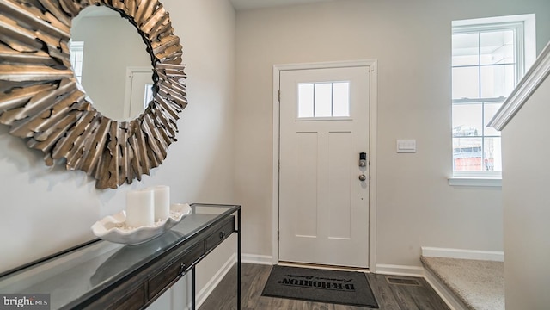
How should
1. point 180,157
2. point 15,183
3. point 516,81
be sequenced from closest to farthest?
1. point 15,183
2. point 180,157
3. point 516,81

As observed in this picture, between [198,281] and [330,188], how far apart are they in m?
1.47

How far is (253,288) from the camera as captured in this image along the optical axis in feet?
6.79

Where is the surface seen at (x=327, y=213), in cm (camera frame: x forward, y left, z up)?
(247, -55, -62)

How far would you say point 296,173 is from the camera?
2533 millimetres

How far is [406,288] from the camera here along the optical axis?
6.87ft

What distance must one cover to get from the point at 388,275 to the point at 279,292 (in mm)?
1098

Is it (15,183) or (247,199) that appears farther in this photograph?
(247,199)

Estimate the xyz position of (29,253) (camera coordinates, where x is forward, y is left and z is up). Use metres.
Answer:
(0.77, 0.80, -0.32)

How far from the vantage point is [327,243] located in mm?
2459

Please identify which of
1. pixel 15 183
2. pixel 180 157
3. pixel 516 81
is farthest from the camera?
pixel 516 81

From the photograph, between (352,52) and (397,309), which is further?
(352,52)

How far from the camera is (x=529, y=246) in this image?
41.1 inches

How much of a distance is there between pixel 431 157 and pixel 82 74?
2.70m

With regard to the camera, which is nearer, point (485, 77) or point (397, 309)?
point (397, 309)

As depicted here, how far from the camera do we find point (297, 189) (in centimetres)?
253

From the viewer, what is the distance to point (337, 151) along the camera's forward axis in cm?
245

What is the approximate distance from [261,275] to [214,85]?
1861 mm

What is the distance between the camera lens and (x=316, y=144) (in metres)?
2.49

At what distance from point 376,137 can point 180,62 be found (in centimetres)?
190

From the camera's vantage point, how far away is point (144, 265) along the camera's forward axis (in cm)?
76

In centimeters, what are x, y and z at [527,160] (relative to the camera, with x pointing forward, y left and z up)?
(107, -114, -3)

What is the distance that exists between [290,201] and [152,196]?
5.83 feet
